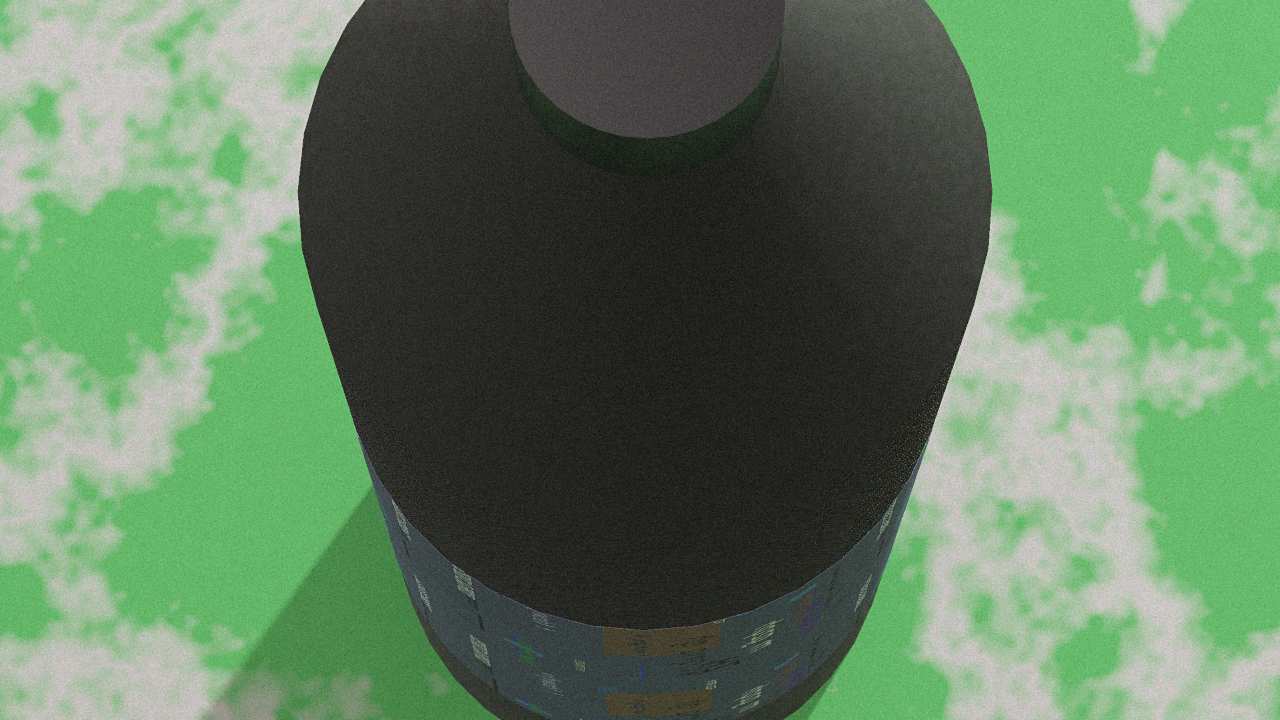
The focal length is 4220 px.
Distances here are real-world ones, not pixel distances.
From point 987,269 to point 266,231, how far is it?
0.434ft

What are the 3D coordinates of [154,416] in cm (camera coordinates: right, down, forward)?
(-8.8, 1.0, 76.5)

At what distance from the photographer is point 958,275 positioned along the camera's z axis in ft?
1.726

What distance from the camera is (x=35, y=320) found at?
2.523ft

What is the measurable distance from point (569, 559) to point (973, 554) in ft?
0.725

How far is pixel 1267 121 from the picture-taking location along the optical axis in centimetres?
77.7

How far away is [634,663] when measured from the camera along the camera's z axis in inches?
24.87

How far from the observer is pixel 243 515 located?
76.1cm

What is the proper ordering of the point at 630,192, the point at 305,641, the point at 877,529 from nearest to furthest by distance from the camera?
1. the point at 630,192
2. the point at 877,529
3. the point at 305,641

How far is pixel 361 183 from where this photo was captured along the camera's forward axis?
51.7 cm

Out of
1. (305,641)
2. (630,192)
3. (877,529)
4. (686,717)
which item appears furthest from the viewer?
(305,641)

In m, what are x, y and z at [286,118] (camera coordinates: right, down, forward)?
(-0.065, -0.045, 0.777)

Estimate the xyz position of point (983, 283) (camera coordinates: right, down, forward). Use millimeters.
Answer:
(63, -14, 771)

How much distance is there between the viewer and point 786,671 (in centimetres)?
68.6

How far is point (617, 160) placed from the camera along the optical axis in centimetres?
46.4

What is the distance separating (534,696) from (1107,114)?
0.549ft

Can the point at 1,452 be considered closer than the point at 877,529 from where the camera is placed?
No

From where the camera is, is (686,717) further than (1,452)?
No

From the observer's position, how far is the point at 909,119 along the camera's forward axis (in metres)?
0.513

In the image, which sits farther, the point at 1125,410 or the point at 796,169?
the point at 1125,410

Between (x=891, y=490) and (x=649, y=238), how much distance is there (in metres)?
0.112

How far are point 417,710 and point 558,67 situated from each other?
314 mm

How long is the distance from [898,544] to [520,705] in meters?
0.085
